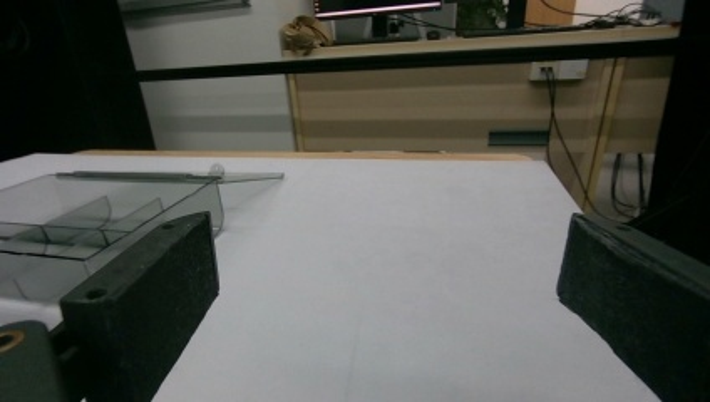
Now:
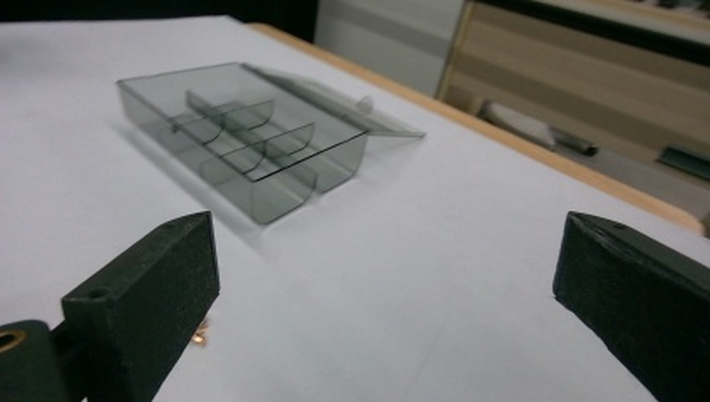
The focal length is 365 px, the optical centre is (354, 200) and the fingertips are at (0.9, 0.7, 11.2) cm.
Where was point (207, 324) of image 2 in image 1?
out of view
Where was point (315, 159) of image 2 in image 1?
[163, 217]
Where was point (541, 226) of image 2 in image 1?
[417, 201]
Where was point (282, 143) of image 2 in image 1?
[126, 226]
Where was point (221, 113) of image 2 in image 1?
[39, 225]
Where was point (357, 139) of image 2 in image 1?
[207, 188]
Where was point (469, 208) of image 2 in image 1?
[348, 212]
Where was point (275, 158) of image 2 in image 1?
[119, 240]
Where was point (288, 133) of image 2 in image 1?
[131, 215]
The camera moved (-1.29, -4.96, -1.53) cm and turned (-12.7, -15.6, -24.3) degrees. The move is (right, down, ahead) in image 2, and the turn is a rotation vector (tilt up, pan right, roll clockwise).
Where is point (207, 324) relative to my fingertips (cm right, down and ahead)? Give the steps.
Same point in image 1: out of view, so can't triangulate
Depth ≈ 19.5 cm
Right of the camera = (x - centre x) * depth / focal length = (207 - 354) * 19.5 / 365 = -7.9 cm
Down from the camera = (y - centre y) * depth / focal length = (324 - 200) * 19.5 / 365 = 6.6 cm
Offset = (right, down, depth) - fingertips = (-7.9, 6.6, 19.5) - (0.9, 0.7, 11.2) = (-8.8, 5.9, 8.3) cm
Between the fingers? no
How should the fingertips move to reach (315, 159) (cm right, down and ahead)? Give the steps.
Same point in image 1: (163, 217)
Lens distortion: small
With the camera's turn undone = (163, 217) rotated by (12.7, 15.6, 24.3) degrees = (295, 84)
Shift in y = 84 - 159 = -75 px
Pixels from centre = 84 - 200 = -116 px
Depth = (focal length * move down - pixels from centre * move ahead) / shift = (365 * (-4.96) - (-116) * (-1.53)) / (-75) = (-1810.4 - 177.48) / (-75) = -1987.88 / (-75) = 26.5 cm
Right of the camera = (x - centre x) * depth / focal length = (315 - 354) * 26.5 / 365 = -2.8 cm
Down from the camera = (y - centre y) * depth / focal length = (159 - 200) * 26.5 / 365 = -3.0 cm
Offset = (right, down, depth) - fingertips = (-2.8, -3.0, 26.5) - (0.9, 0.7, 11.2) = (-3.7, -3.7, 15.3) cm
Between the fingers? no
